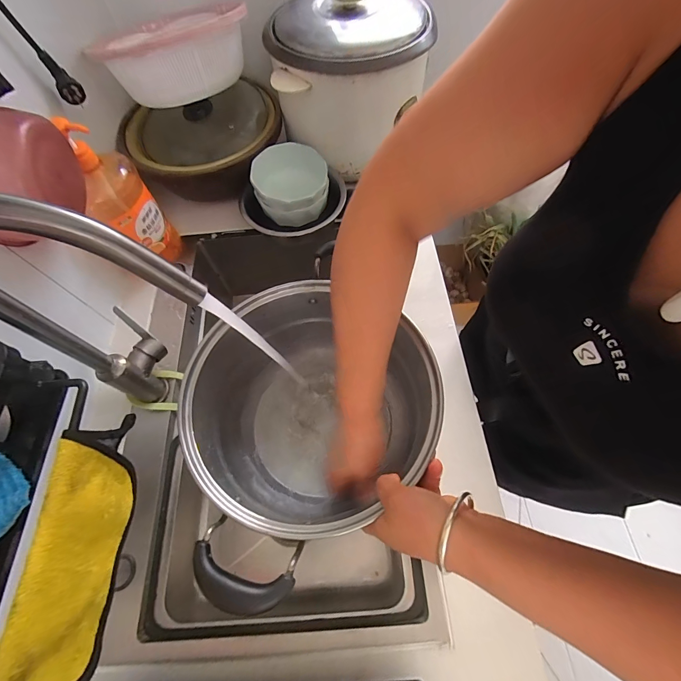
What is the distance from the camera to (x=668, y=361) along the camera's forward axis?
20.5 centimetres

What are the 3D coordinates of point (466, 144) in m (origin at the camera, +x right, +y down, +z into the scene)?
(0.086, -0.136, 0.229)

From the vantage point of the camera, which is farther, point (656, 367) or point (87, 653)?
point (87, 653)

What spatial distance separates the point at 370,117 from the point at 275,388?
1.666 feet

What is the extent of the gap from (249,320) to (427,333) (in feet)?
0.997

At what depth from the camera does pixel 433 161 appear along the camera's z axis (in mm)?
251

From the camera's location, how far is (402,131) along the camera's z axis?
0.863ft

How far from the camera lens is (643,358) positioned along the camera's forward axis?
216 millimetres

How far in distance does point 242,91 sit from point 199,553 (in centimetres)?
77.2

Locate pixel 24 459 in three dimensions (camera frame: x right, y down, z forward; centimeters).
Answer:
(-28.7, 10.7, 30.3)

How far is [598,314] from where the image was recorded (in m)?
0.241

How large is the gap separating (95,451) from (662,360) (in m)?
0.444

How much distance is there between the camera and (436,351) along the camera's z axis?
574mm

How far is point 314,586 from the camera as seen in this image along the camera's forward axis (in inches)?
19.61

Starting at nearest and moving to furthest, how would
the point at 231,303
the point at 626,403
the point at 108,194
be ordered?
the point at 626,403
the point at 108,194
the point at 231,303

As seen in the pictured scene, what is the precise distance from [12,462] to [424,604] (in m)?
0.476

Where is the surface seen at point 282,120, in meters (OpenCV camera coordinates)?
(-0.121, -0.450, 0.669)

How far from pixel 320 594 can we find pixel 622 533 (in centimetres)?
43.0

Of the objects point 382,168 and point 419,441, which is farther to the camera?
point 419,441

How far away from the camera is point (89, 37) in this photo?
2.320ft

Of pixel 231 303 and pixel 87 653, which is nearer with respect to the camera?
pixel 87 653

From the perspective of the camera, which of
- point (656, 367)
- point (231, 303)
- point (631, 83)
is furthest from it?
point (231, 303)

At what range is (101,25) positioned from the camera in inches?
27.09
